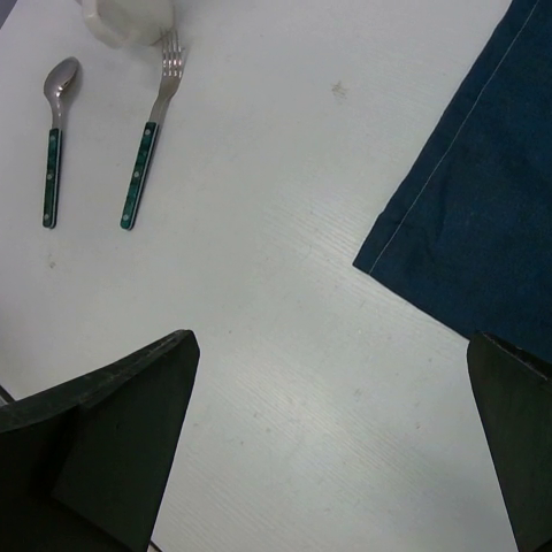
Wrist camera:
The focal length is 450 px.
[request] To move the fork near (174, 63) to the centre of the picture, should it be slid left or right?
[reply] right
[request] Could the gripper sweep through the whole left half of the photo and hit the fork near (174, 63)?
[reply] yes
